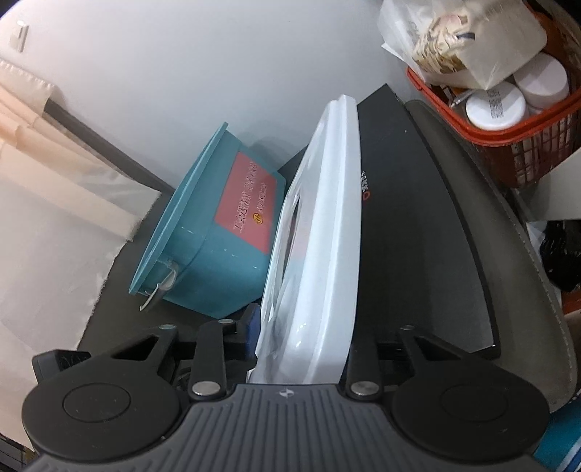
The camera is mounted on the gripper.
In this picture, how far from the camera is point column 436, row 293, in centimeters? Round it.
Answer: 17 cm.
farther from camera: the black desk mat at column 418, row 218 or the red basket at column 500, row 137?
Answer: The black desk mat.
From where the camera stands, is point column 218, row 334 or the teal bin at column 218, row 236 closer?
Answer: Point column 218, row 334.
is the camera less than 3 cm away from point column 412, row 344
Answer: No.
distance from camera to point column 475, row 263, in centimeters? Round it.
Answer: 15 cm.
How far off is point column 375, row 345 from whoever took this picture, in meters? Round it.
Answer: 0.08 m.
